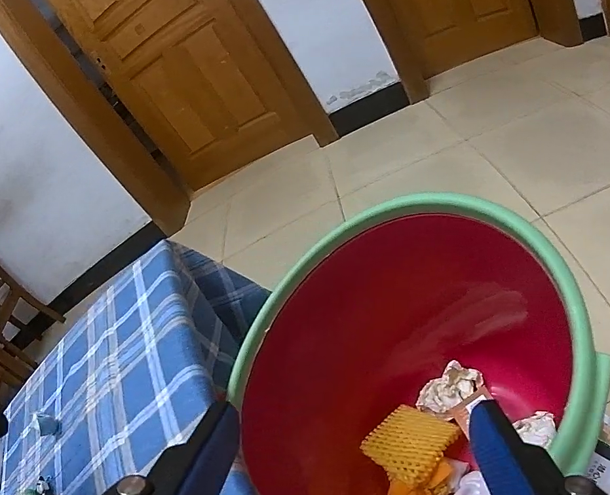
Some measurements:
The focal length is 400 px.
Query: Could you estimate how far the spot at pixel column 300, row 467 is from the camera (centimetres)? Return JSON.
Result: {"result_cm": 29}
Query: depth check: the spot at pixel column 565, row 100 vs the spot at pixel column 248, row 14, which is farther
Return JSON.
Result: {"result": "spot at pixel column 248, row 14"}
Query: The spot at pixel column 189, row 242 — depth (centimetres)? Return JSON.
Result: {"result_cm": 182}
